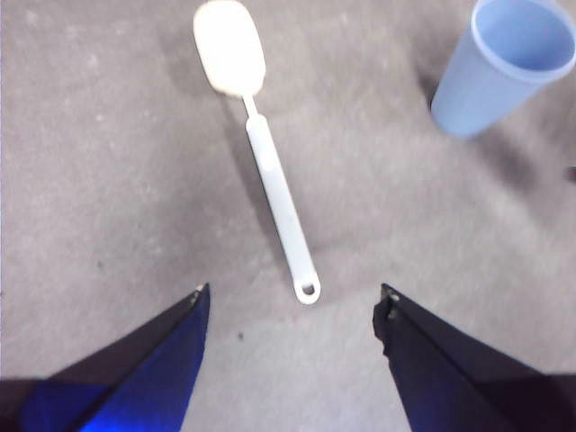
Is moving up or moving down in the wrist cam view what aims the gripper at the cup?
Up.

Depth of the cup from the viewer? No need to be exact.
0.35 m.

What's the fingertip-to-target distance if the target is the handle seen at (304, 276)? No need to be exact.
0.20 m.

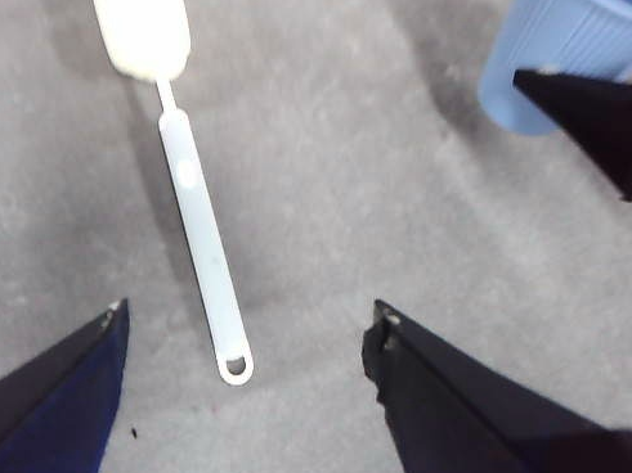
Is moving up or moving down in the wrist cam view what aims the gripper at the handle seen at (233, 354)?
Down.

Depth of the handle from the viewer? No need to be exact.
0.33 m.

What's the fingertip-to-target distance if the target is the blue ribbed cup? No need to be exact.
0.24 m.

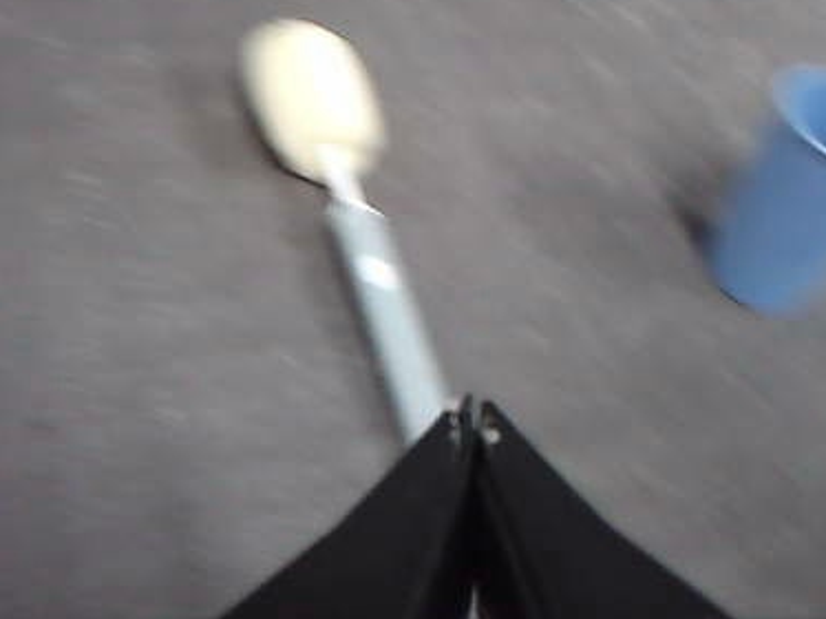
Depth of the handle from the viewer? No need to be exact.
0.41 m.

What's the fingertip-to-target distance if the target is the cup? No need to be exact.
0.37 m.

